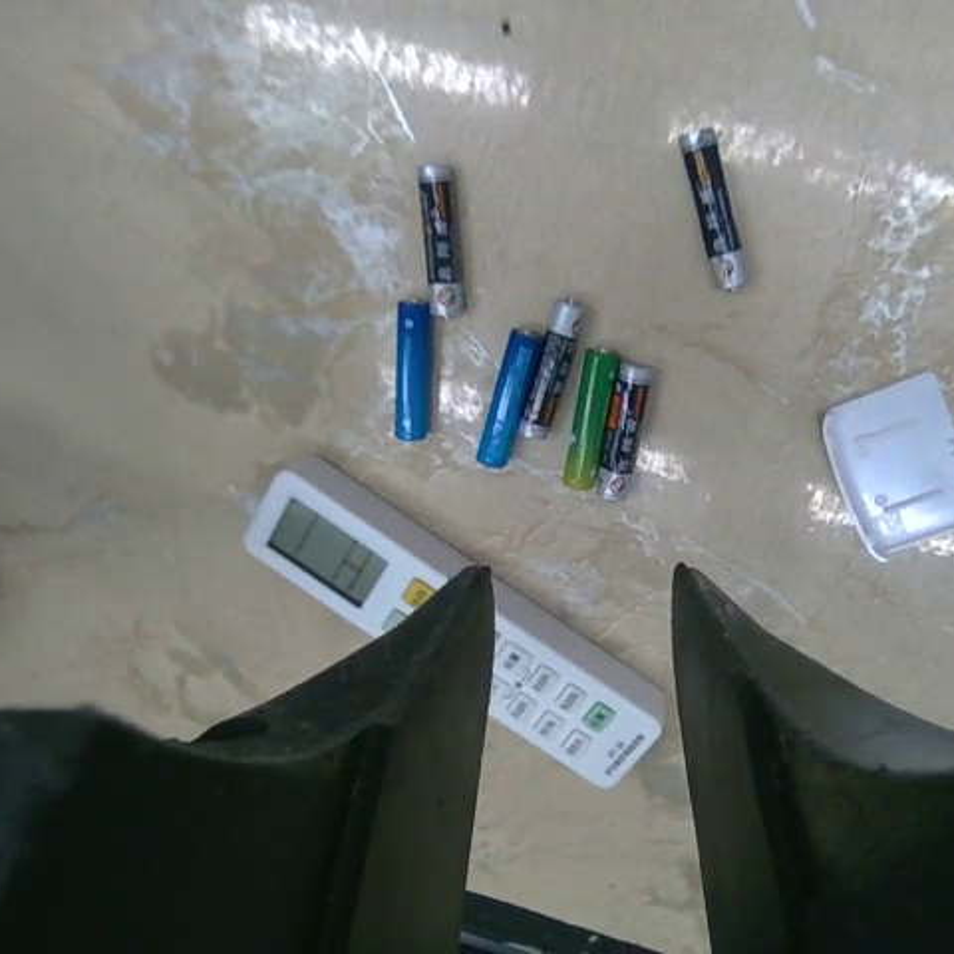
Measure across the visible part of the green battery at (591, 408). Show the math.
Real size ≈ 4.3 cm
Edge pixels: (576, 487), (603, 349)
Size in pixels = √((603 − 576)² + (487 − 349)²) = 141 px
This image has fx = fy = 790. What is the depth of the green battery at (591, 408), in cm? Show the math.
Distance = focal length × real size ÷ size in pixels = 790 × 4.3 ÷ 141 = 24.1 cm
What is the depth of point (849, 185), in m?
0.21
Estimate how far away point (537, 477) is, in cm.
25.1
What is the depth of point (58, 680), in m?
0.32
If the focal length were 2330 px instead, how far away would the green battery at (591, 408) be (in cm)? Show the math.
Distance = focal length × real size ÷ size in pixels = 2330 × 4.3 ÷ 141 = 71.1 cm
